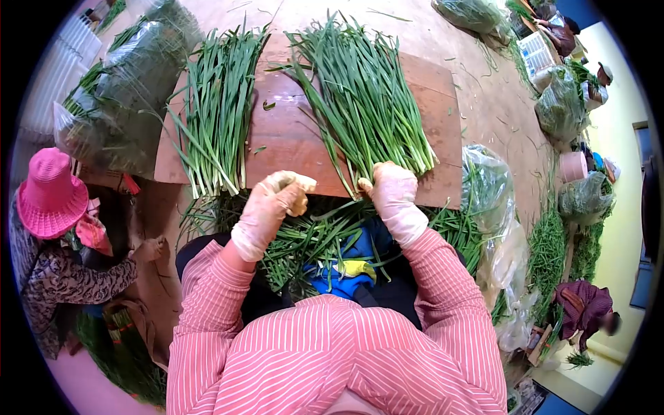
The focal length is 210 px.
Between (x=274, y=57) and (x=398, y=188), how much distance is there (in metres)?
0.417

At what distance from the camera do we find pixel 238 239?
244 millimetres

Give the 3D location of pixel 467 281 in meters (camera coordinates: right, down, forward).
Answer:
(0.215, 0.115, 0.281)

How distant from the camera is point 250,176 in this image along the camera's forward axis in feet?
1.329

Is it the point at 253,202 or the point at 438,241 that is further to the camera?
the point at 438,241

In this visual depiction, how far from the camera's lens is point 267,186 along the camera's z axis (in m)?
0.282

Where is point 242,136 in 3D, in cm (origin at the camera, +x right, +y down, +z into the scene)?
(-19.1, -15.5, 39.4)

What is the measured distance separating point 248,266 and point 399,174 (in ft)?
0.915

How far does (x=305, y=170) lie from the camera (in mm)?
421

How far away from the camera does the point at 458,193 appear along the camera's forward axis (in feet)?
1.551

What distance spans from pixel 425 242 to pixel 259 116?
407 mm

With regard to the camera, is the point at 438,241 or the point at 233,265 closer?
the point at 233,265

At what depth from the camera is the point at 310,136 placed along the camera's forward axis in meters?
0.420

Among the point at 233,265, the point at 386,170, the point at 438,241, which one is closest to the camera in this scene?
the point at 233,265

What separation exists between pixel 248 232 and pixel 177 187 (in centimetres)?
70.4

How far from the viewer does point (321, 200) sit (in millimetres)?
533

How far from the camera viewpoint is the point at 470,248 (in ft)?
2.099

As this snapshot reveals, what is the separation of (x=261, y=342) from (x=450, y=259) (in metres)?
0.303

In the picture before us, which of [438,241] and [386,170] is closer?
[438,241]

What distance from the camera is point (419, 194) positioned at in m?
0.458

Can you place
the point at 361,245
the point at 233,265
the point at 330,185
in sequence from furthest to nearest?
the point at 361,245 > the point at 330,185 > the point at 233,265

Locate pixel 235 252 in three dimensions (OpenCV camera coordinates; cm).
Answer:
(-12.7, 5.4, 24.6)

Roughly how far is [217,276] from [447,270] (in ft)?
1.115
